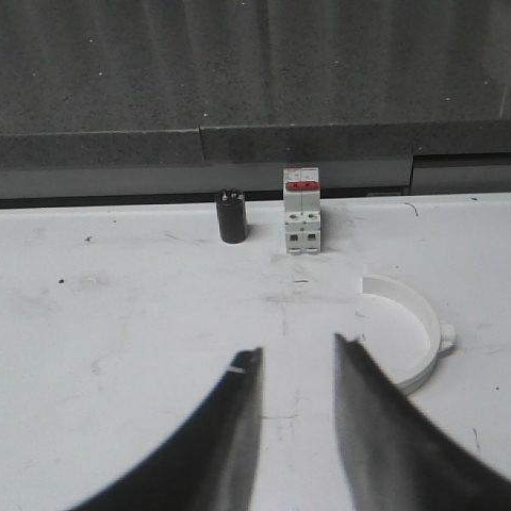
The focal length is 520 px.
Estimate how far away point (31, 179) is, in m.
0.587
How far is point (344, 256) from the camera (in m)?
0.523
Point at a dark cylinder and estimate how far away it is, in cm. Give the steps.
Location: (229, 201)
Opposite edges: (228, 190), (234, 243)
Size in the image = √((234 − 228)² + (243 − 190)²) = 53 px
Real size ≈ 5.6 cm
Depth = focal length × real size / size in the image = 520 × 5.6 / 53 = 54.9 cm
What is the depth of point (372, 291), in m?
0.480
